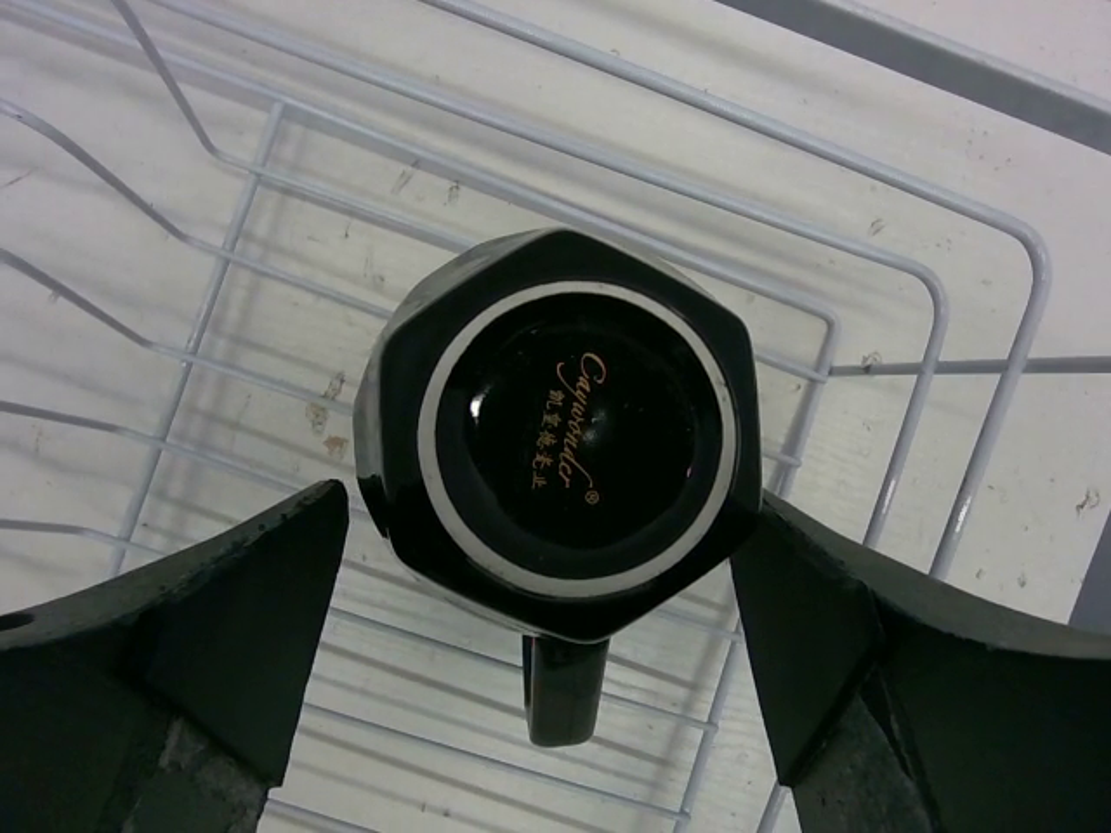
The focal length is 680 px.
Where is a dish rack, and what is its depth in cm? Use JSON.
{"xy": [414, 695], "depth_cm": 22.4}
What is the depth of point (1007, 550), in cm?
22.8
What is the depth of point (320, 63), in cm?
22.1
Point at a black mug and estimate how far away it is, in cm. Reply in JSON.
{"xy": [558, 426], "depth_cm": 11.1}
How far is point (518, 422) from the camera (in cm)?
11.0
